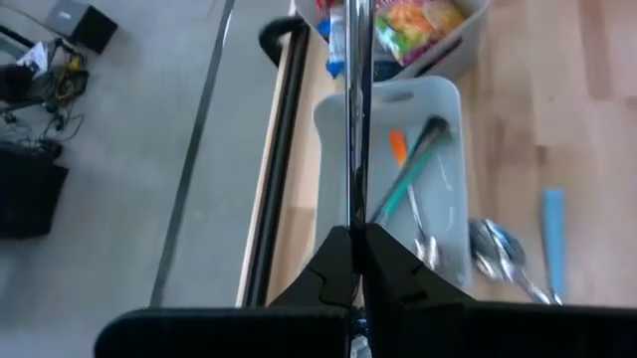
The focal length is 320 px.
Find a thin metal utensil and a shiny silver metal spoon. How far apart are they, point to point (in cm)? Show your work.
Thin metal utensil: at (428, 250), depth: about 30.2 cm
Shiny silver metal spoon: at (499, 255), depth: about 27.7 cm
Difference in the image plane: about 5.4 cm
Depth difference = 30.2 - 27.7 = 2.5 cm
Total distance = sqrt(difference in the image plane^2 + depth difference^2) = sqrt(5.4^2 + 2.5^2) = 6.0 cm
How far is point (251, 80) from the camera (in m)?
1.709
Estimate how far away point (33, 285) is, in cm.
196.2
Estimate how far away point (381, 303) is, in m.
0.069
